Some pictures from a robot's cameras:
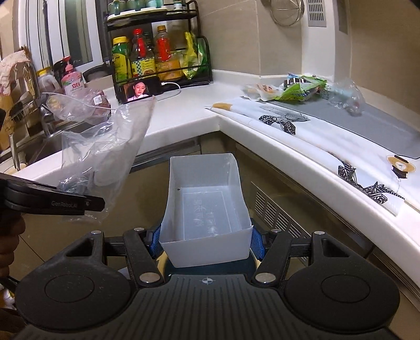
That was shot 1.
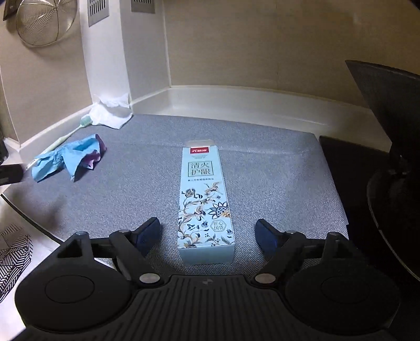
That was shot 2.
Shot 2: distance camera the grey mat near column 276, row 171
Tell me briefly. Approximately 220 millimeters.
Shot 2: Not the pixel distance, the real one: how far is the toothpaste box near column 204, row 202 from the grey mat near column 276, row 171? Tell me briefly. Roughly 115 millimeters.
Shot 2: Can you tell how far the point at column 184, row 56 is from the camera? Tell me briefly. 425 millimeters.
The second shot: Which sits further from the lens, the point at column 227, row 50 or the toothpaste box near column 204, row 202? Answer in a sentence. The point at column 227, row 50 is farther.
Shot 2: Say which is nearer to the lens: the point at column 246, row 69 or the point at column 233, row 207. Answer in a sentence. That's the point at column 233, row 207.
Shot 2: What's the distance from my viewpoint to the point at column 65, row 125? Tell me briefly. About 353 millimeters.
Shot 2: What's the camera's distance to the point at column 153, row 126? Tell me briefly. About 336 millimeters from the camera.
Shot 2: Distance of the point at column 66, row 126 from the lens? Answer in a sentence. It's 355 millimeters away.
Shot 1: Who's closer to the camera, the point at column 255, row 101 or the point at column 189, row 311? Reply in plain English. The point at column 189, row 311, by the look of it.
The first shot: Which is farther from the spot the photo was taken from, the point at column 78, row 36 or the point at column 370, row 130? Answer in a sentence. The point at column 78, row 36, it's more distant.
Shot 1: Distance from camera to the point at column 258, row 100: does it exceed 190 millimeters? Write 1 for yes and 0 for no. 1
